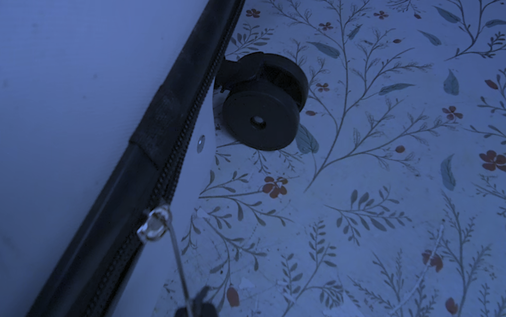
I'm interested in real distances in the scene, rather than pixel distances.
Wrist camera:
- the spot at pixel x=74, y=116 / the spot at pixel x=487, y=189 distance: 29 centimetres
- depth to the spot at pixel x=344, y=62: 34 centimetres
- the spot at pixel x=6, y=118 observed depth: 6 centimetres
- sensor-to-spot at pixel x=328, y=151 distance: 29 centimetres
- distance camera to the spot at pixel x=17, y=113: 6 centimetres
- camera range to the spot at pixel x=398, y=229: 25 centimetres
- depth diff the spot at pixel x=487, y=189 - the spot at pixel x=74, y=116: 20 centimetres
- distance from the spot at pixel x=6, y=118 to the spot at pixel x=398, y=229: 25 centimetres
